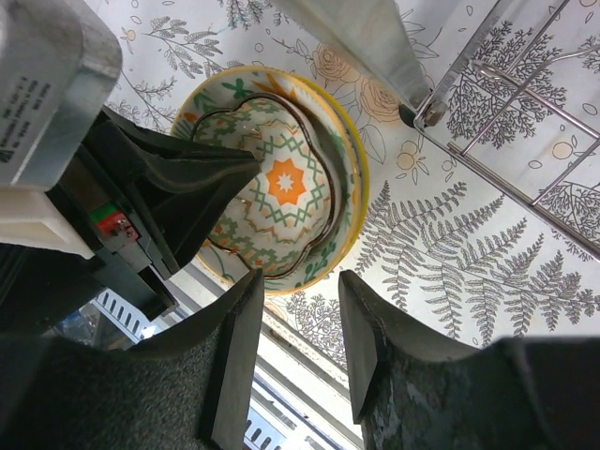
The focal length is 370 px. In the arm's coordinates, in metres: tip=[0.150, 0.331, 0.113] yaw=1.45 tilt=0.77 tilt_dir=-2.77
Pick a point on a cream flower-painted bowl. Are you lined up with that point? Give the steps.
Cream flower-painted bowl: pixel (221, 91)
Going straight down, the gripper lands at: (336, 249)
Offset right in the picture: about -0.064 m
Offset up in the picture: about 0.080 m
Picture right, in the arm's axes = (cos(yaw), sin(yaw)) = (cos(1.45), sin(1.45)) = (0.121, 0.993)
Picture up, in the arm's axes = (-sin(yaw), cos(yaw)) = (-0.993, 0.121)
Move = offset right * picture right + offset up * picture up = -0.064 * (0.121, 0.993) + 0.080 * (-0.993, 0.121) = (-0.087, -0.054) m
New position = tip + move = (0.150, 0.331) + (-0.087, -0.054) = (0.063, 0.277) m
Distance to move = sqrt((-0.087)^2 + (-0.054)^2) = 0.102 m
Lined up (within 0.02 m)? 0.102 >= 0.02, so no
